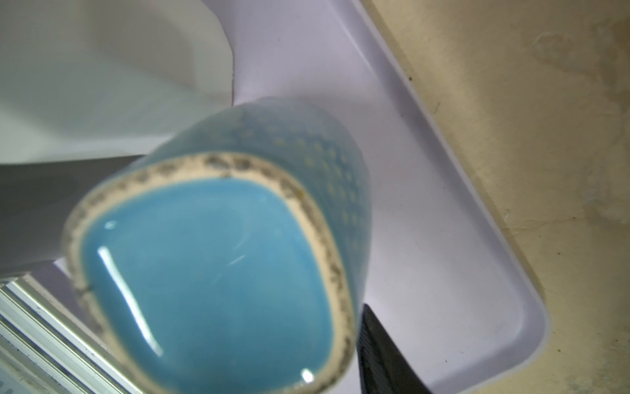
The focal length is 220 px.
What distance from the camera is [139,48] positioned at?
0.068 meters

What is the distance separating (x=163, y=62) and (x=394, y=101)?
11.0 centimetres

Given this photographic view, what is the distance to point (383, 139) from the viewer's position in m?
0.131

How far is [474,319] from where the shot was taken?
0.157 metres

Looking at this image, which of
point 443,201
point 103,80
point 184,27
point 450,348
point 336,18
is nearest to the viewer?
point 103,80

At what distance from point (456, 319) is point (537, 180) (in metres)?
0.100

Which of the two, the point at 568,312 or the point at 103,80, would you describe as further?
the point at 568,312

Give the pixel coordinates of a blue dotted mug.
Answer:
[210,266]

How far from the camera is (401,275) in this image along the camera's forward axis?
0.499 feet

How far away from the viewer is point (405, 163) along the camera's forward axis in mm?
133

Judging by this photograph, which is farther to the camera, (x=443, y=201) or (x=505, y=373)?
(x=505, y=373)

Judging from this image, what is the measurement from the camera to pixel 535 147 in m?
0.129

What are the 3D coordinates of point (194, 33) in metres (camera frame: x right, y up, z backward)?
(-0.049, 0.063, -0.093)

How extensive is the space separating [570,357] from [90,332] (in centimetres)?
38.5

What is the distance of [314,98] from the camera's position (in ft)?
0.418

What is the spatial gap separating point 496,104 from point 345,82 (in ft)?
0.283

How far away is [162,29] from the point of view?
7.6 centimetres

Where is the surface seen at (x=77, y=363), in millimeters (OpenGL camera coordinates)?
(-214, -144, -202)
